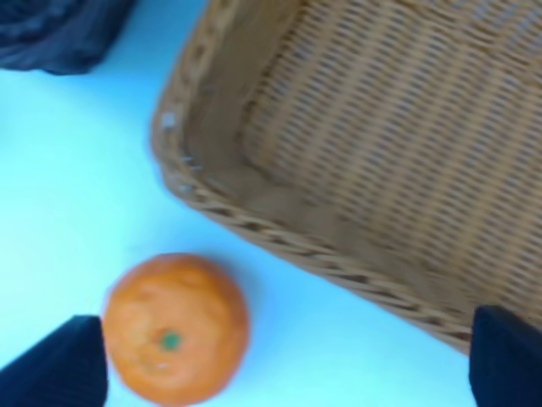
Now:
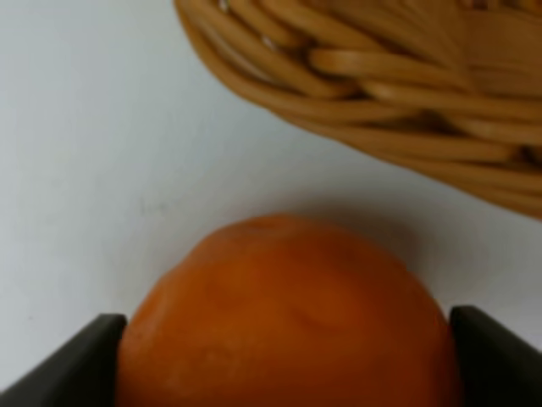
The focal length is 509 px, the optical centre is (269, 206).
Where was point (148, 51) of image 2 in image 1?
[144, 179]
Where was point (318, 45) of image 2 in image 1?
[194, 186]
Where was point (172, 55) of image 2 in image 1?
[154, 182]
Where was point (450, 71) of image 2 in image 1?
[230, 199]
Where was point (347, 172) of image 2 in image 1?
[224, 244]
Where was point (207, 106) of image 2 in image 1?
[165, 205]
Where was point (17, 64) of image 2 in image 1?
[85, 175]
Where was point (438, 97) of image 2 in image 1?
[223, 205]
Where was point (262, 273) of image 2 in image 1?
[172, 265]
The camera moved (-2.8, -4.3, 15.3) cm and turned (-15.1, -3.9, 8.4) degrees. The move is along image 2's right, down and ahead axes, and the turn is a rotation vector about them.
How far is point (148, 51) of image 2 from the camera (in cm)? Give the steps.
Match in image 1: (144, 179)
Lens distortion: small
Corrected for the turn = (144, 179) rotated by (15.1, 3.9, -8.4) degrees = (163, 58)
Disparity in x = 163 - 148 = 15 px
Pixels from centre = 163 - 269 = -106 px
Depth = (focal length * move right - pixels from centre * move ahead) / disparity = (509 * (-2.8) - (-106) * 15.3) / 15 = (-1425.2 - (-1621.8)) / 15 = 196.6 / 15 = 13.1 cm
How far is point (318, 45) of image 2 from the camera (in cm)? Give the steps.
Match in image 1: (194, 186)
Lens distortion: small
Corrected for the turn = (194, 186) rotated by (15.1, 3.9, -8.4) degrees = (214, 57)
Disparity in x = 214 - 318 = -104 px
Pixels from centre = 214 - 269 = -55 px
Depth = (focal length * move right - pixels from centre * move ahead) / disparity = (509 * (-2.8) - (-55) * 15.3) / (-104) = (-1425.2 - (-841.5)) / (-104) = -583.7 / (-104) = 5.6 cm
